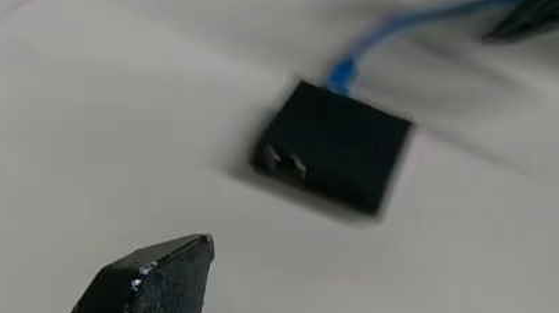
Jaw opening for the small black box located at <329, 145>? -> 5 cm
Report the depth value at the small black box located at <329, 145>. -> 21 cm
